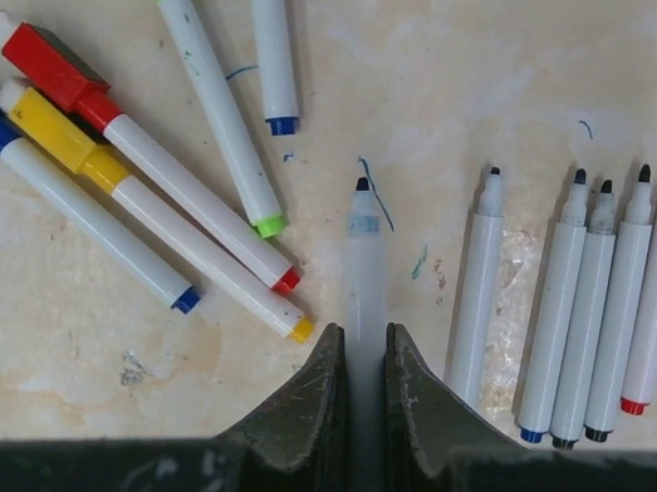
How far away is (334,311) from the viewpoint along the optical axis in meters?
0.175

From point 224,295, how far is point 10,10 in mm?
105

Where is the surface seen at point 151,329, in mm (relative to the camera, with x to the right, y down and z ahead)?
(-57, 28, 184)

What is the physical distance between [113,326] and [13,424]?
0.173ft

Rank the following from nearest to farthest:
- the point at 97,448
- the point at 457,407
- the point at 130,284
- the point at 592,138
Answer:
the point at 97,448 → the point at 457,407 → the point at 592,138 → the point at 130,284

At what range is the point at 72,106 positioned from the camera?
16.3 centimetres

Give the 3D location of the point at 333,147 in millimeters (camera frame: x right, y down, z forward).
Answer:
(2, -30, 167)

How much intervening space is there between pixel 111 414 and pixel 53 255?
0.186ft

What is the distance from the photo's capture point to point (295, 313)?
169 mm

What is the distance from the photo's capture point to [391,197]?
16.7 cm

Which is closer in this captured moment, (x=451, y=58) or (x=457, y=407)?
(x=457, y=407)

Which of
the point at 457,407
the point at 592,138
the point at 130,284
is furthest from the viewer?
the point at 130,284

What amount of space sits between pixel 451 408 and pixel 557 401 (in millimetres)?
100

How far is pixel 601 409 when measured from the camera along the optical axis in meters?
0.164

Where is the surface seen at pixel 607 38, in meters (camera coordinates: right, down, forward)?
(0.082, -0.061, 0.152)

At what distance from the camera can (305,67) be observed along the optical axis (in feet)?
0.539

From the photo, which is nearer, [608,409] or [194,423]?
[608,409]

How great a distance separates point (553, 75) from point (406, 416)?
11.9 cm

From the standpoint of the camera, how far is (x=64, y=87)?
161 millimetres

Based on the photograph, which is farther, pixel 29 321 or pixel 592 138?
pixel 29 321

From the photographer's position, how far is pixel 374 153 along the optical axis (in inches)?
6.52

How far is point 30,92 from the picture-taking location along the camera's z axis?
163 mm
